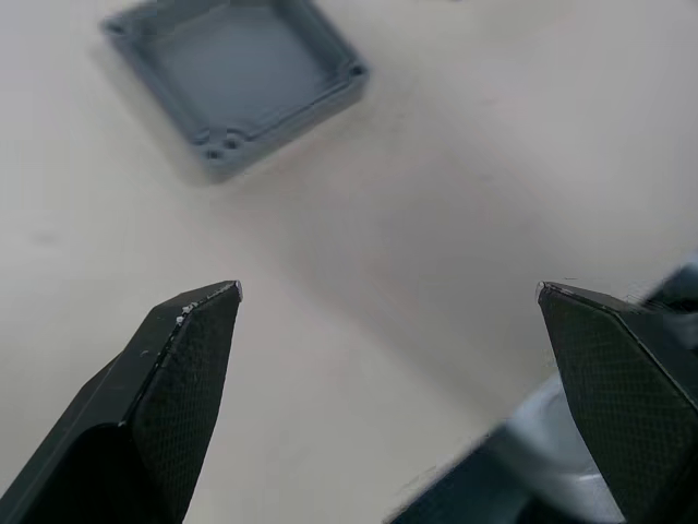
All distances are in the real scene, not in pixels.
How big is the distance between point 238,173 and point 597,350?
0.15m

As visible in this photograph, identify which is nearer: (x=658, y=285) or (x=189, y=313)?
(x=189, y=313)

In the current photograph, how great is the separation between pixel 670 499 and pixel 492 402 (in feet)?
0.38

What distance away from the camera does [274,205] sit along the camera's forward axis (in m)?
0.18

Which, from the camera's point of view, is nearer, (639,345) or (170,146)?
(639,345)

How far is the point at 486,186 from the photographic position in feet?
0.66

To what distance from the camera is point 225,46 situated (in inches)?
7.66

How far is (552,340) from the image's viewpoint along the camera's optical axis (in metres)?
0.10

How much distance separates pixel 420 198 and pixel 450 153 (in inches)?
1.12

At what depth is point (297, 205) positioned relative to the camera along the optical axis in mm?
183

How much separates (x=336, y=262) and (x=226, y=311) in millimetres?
90

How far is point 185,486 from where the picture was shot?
6.9cm

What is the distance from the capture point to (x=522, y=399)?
0.17m

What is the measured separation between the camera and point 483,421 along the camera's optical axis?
0.17 meters

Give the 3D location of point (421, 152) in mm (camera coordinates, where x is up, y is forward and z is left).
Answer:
(51, 200, -33)

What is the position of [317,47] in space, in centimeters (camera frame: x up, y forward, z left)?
(10.0, 20.0, 1.5)

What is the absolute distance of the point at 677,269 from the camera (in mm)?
208

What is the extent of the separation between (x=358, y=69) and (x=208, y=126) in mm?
72

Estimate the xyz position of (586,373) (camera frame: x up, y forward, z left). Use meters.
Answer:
(-0.022, 0.081, -0.045)

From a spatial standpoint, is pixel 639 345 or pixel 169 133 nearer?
pixel 639 345
